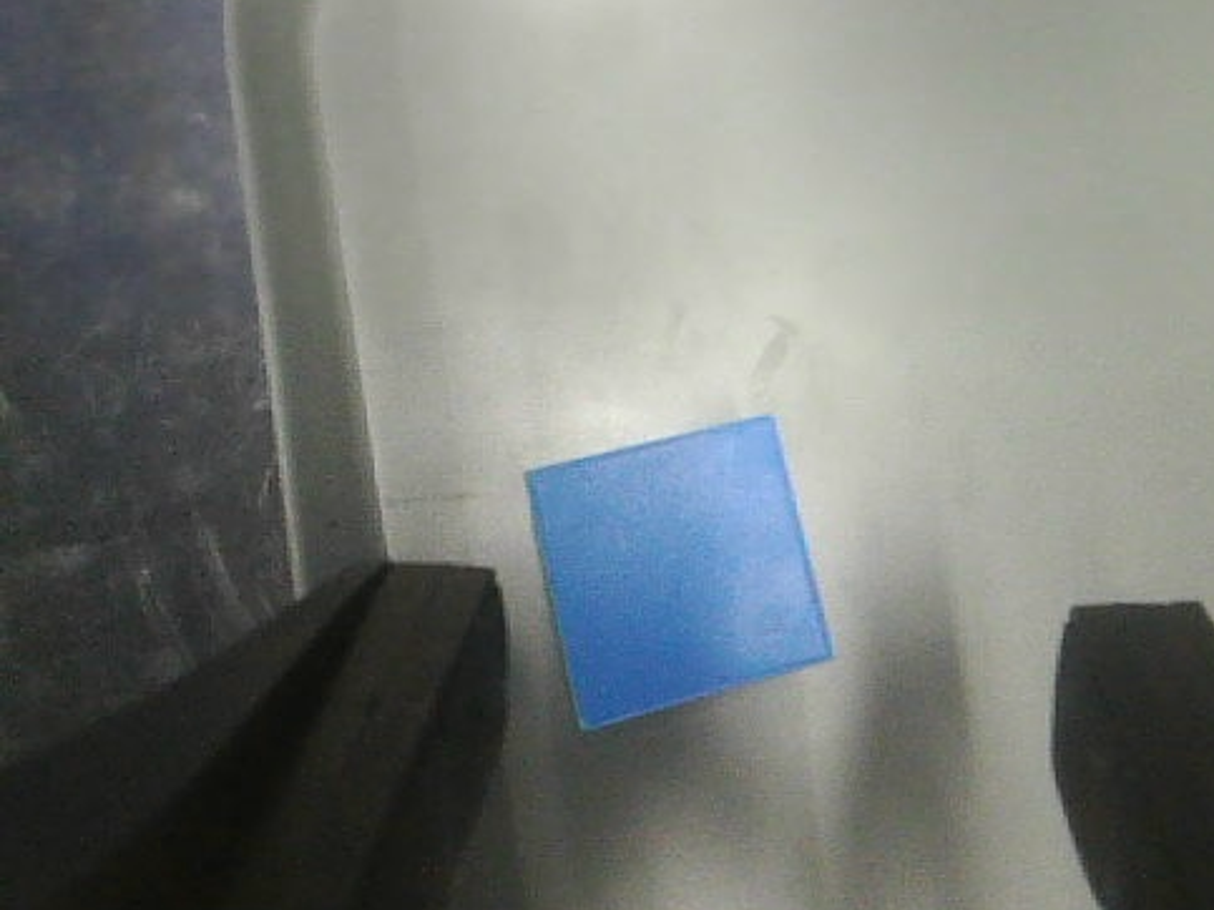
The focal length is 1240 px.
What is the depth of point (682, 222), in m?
0.21
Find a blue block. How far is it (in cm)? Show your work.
Pixel: (674, 566)
Endpoints: (552, 602), (806, 539)
Apparent size = √((806 − 552)² + (602 − 539)²) = 262 px
Physical size ≈ 3.5 cm
Depth = focal length × physical size ÷ apparent size = 1240 × 3.5 ÷ 262 = 16.6 cm
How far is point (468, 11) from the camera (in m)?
0.21
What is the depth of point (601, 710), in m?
0.16
